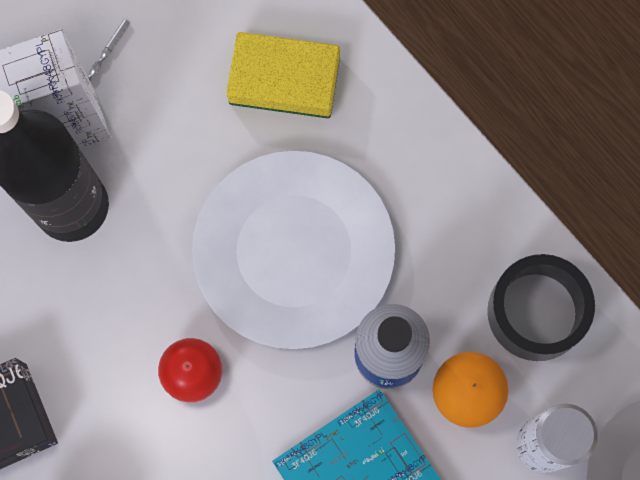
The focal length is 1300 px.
### Looking at this photo, is pixel (9, 35) farther from the camera than the bottle at (49, 174)?
Yes

### hey which is further back, the sponge at (283, 75) or the can at (557, 438)
sponge

### what is distance of pixel (201, 217) to the camera
Use m. Leave out the unit.
1.28

### What is the true 3D distance from the sponge at (283, 75) to the can at (557, 438) in m? Leave out the unit.
0.45

